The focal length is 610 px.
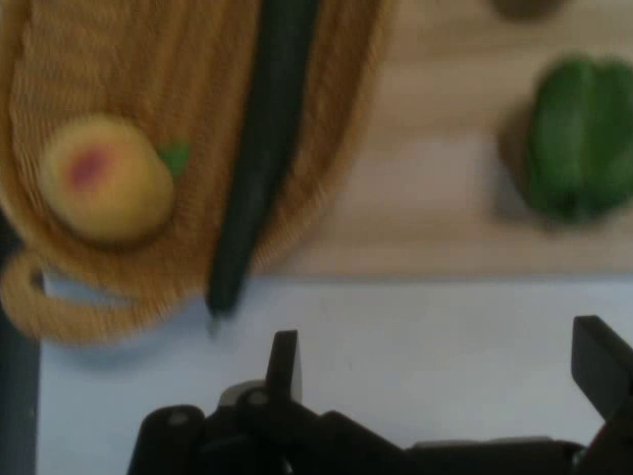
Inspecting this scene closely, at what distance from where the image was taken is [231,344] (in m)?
0.414

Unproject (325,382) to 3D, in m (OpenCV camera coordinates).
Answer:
(0.006, 0.094, 0.397)

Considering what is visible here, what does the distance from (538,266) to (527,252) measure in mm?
11

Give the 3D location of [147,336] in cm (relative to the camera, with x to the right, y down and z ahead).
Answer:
(-11.7, 6.9, 42.7)

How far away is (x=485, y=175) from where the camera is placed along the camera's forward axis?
15.19 inches

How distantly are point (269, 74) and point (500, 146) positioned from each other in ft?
0.495

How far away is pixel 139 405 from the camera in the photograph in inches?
16.66

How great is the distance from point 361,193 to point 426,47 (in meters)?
0.104

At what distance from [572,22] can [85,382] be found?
0.399m

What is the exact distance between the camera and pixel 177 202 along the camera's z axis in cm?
41.6

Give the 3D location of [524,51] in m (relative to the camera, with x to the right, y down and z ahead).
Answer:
(0.130, -0.117, 0.390)

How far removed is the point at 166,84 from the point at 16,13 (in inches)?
4.33

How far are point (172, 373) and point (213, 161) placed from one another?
0.147m

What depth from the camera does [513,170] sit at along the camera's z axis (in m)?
0.382

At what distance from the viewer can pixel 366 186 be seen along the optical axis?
403mm

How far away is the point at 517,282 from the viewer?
1.236ft

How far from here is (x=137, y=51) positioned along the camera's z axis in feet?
1.455

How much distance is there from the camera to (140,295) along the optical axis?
0.394m
